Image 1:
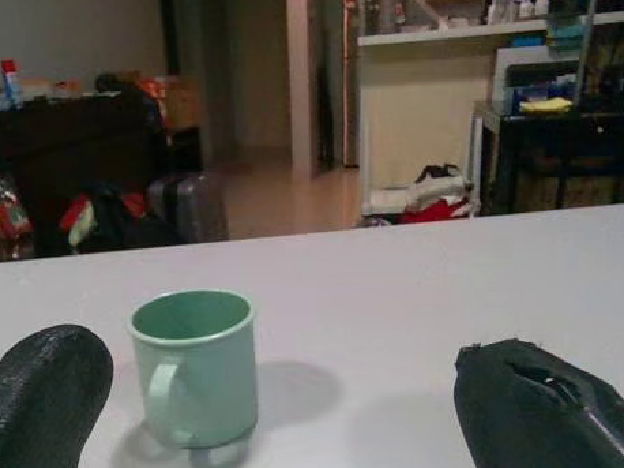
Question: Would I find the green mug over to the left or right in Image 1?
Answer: Left

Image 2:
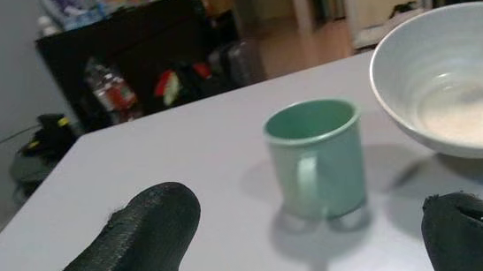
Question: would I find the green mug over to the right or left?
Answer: Right

